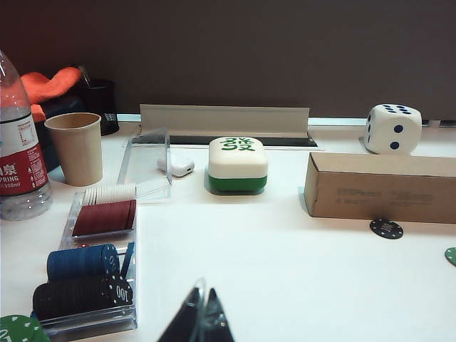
What's the left-right separation from the fingertips to the black chip in inches? Number only. Positive means right. -> 7.7
Is the gripper going to be short of the black chip even after moving 7 inches in the direction it points? -> yes
Which side would I find the box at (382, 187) on relative to my fingers, left or right? -> right
